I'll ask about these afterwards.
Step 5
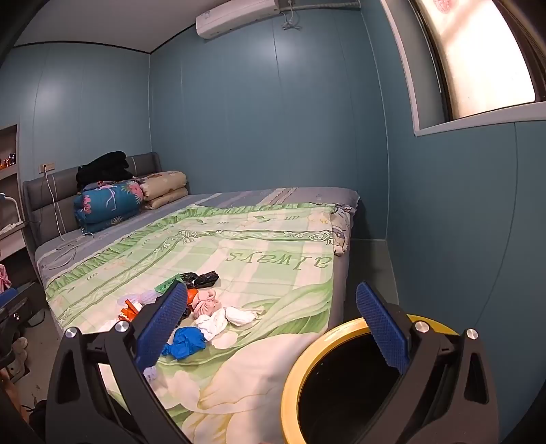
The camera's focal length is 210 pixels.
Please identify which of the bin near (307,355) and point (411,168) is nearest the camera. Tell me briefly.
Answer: The bin near (307,355) is closer.
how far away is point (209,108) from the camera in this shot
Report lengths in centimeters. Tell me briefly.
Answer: Approximately 190 centimeters.
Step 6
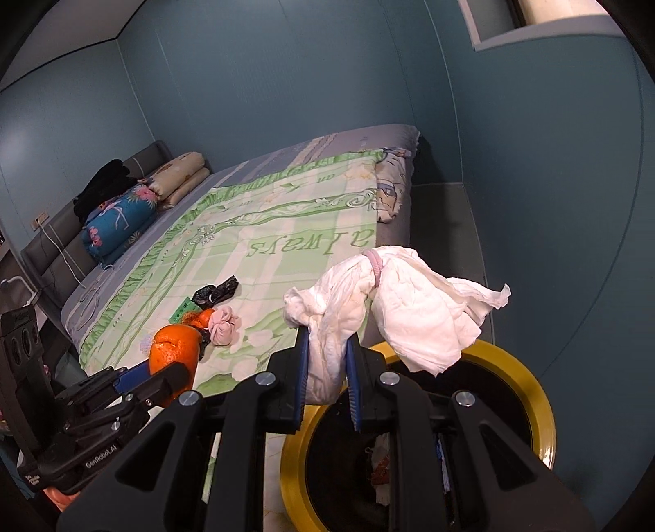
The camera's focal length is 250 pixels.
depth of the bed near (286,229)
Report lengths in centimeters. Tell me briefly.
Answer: 68 centimeters.
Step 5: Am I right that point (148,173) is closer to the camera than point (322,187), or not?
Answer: no
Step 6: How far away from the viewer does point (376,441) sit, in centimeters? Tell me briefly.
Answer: That's 34 centimeters.
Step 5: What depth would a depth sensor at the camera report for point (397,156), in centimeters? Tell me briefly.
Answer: Looks like 114 centimeters.
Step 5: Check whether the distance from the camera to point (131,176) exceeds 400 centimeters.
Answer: no
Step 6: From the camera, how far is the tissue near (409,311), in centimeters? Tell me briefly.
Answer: It's roughly 10 centimeters from the lens.
